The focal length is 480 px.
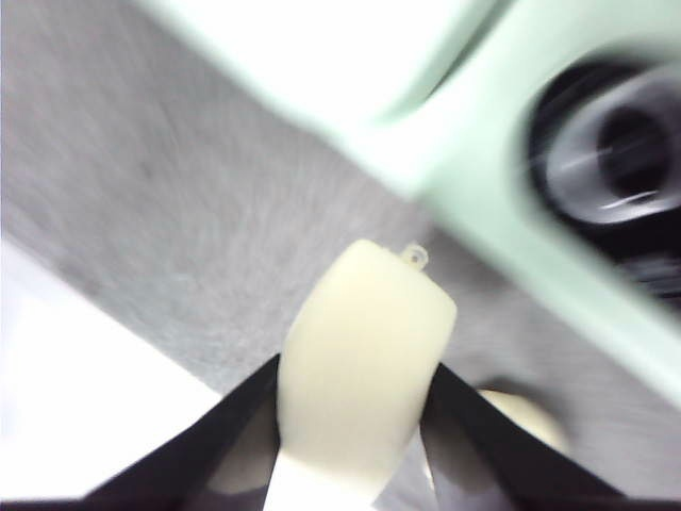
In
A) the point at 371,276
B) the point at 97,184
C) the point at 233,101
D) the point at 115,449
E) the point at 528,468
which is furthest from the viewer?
the point at 115,449

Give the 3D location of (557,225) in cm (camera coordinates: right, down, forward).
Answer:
(6.5, -0.9, 14.9)

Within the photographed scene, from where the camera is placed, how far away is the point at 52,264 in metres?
0.252

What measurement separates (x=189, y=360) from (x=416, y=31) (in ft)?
0.652

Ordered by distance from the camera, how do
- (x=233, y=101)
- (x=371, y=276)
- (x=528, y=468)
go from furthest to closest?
(x=233, y=101) → (x=371, y=276) → (x=528, y=468)

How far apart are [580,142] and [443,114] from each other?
4.0 cm

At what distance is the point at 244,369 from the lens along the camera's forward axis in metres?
0.248

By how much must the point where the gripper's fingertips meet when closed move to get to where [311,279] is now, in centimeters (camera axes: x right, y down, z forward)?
(-1.9, -1.7, 10.6)

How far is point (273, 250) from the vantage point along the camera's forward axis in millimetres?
229

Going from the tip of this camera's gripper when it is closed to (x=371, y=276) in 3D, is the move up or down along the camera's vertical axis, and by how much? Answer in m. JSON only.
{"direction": "up", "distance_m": 0.025}

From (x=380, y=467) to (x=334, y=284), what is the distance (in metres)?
0.038

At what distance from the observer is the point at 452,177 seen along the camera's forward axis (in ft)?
0.499

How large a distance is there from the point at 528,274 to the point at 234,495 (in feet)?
0.374

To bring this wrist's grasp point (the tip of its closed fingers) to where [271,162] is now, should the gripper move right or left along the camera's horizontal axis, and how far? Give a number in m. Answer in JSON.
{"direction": "left", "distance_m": 0.036}

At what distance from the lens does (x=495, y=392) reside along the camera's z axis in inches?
8.88

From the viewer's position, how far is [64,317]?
0.259 meters

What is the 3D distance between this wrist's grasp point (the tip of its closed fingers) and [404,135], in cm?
7.4

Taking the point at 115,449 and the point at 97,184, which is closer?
the point at 97,184

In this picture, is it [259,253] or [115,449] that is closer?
[259,253]

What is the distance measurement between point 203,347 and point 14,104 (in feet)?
0.492

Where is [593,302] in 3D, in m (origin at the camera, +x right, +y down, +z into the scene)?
(0.079, 0.016, 0.156)

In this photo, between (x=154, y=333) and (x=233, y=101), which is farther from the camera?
(x=154, y=333)

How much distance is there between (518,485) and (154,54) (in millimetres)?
220

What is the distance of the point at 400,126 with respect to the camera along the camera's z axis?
0.491 feet

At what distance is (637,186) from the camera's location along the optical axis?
0.127m

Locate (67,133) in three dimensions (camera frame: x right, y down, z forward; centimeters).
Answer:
(-13.6, -5.8, 23.2)

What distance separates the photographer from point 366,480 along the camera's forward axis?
9.7 cm
